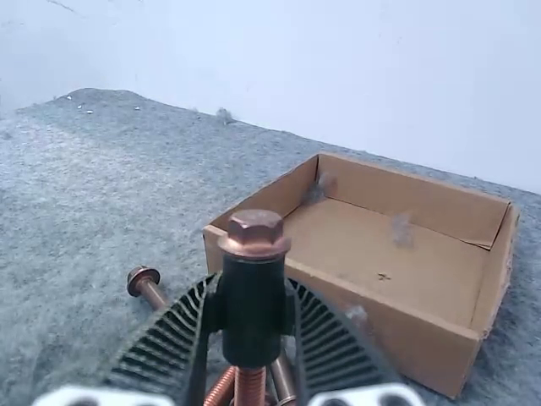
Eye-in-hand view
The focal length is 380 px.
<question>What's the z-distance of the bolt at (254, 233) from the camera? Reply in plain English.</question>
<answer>In camera coordinates, the bolt at (254, 233) has a depth of 10.6 cm.</answer>
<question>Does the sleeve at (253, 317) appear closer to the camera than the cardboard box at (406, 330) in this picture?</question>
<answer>yep</answer>
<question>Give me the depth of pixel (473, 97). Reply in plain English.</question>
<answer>Measured from the camera, pixel (473, 97) is 36.3 cm away.</answer>
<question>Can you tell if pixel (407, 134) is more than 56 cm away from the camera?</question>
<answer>nope</answer>
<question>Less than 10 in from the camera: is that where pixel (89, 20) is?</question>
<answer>nope</answer>
